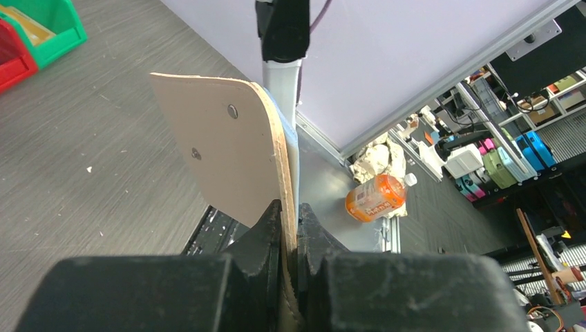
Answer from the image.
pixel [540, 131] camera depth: 164.8 inches
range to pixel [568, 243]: 106.0 inches
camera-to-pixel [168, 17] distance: 30.4 inches
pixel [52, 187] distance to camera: 16.5 inches
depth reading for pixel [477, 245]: 152.8 inches
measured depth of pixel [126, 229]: 17.9 inches
